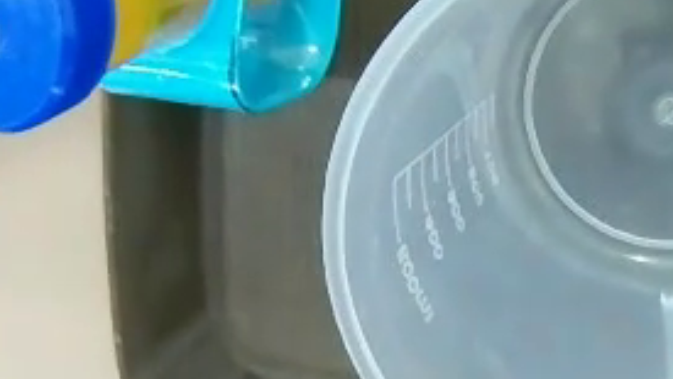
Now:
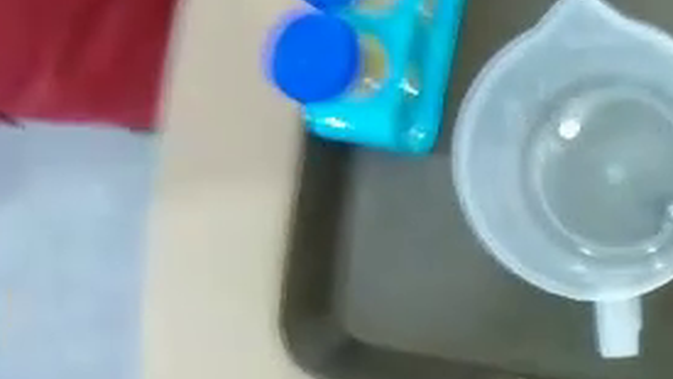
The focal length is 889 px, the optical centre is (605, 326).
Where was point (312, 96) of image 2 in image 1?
[10, 116]
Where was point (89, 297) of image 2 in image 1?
hidden
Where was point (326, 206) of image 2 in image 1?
[172, 181]
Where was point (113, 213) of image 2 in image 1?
hidden
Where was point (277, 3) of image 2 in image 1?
out of view
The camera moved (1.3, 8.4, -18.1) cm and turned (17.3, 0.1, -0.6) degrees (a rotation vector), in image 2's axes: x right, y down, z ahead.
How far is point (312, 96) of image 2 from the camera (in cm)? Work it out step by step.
Match in image 1: (10, 116)
Lens distortion: too large to triangulate
Depth by eye ≈ 29.9 cm
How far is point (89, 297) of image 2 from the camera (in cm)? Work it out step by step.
Match in image 1: hidden, so can't triangulate
Depth by eye ≈ 141.6 cm
